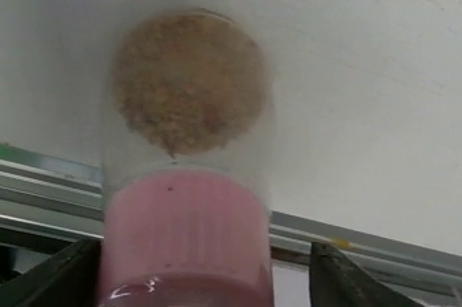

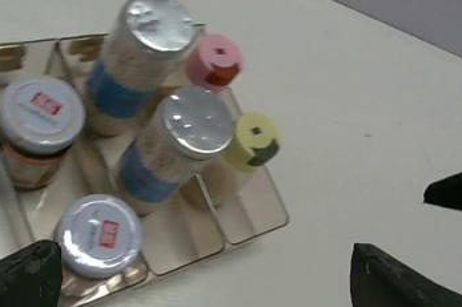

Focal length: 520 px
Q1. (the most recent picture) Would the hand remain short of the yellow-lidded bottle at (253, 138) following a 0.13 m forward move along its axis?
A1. Yes

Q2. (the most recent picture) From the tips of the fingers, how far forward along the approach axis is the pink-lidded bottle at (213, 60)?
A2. Something like 0.307 m.

